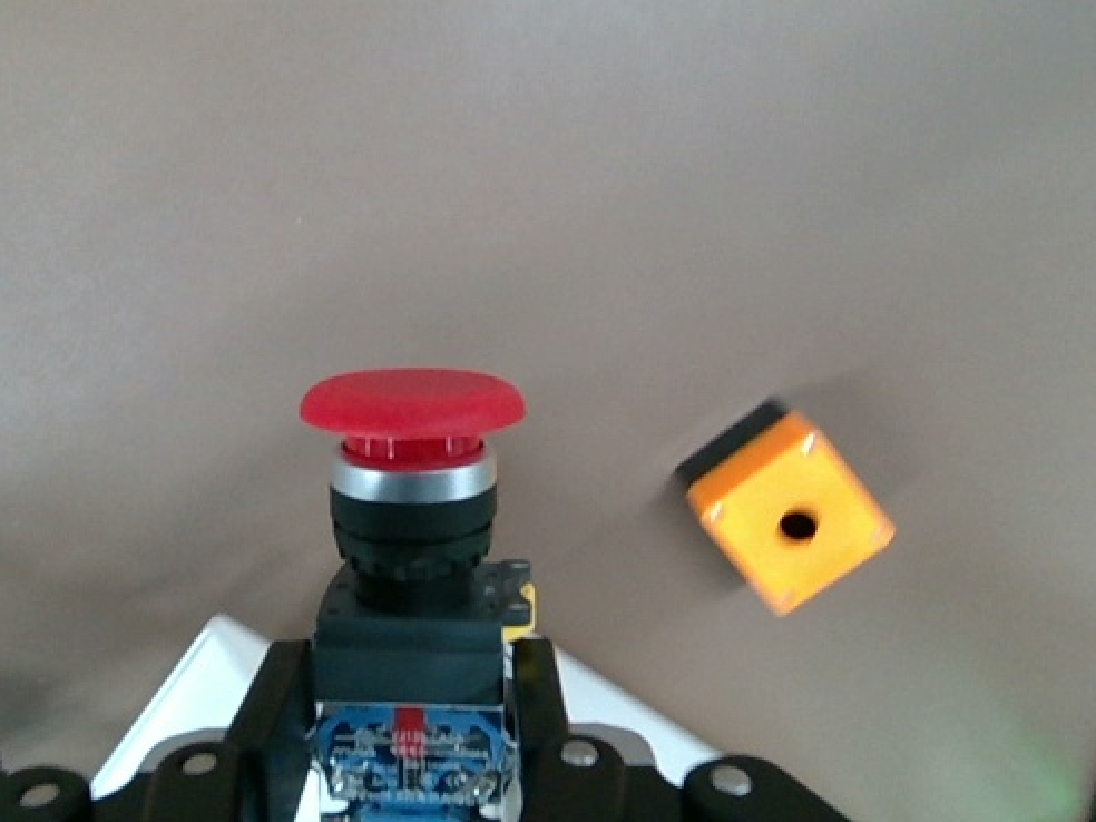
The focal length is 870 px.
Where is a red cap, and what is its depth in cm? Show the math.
Location: (399, 417)
Opposite edges: (304, 419), (520, 419)
Size in pixels = 520 - 304 = 216 px
True size: about 3.7 cm
Depth = focal length * true size / size in pixels = 870 * 3.7 / 216 = 14.9 cm
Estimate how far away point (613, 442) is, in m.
0.505
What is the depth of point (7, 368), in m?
0.495
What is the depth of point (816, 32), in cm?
44.3
